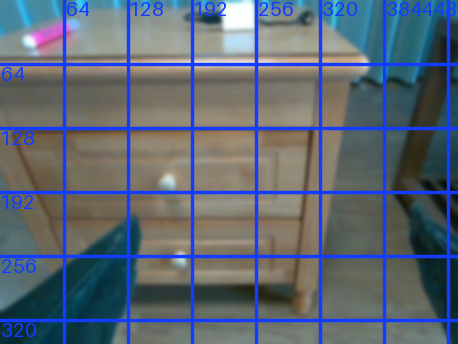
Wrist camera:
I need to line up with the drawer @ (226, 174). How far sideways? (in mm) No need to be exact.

Probably 30 mm to the left.

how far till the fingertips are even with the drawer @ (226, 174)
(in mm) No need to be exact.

284 mm from the fingertips.

